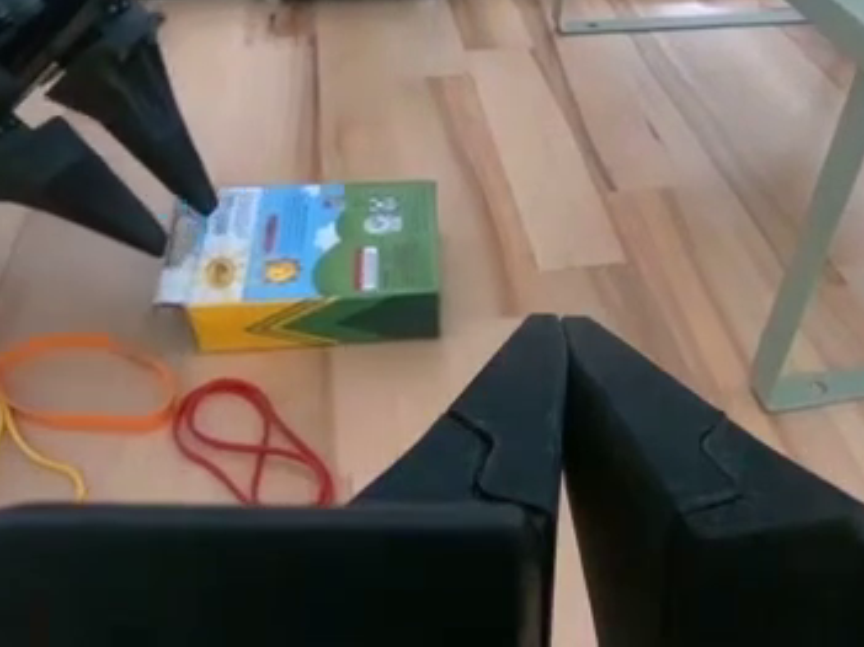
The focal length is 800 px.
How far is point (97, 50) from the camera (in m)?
0.284
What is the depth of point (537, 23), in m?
0.552
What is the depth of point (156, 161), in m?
0.303
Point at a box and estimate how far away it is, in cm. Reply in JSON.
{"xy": [301, 269], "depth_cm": 31.3}
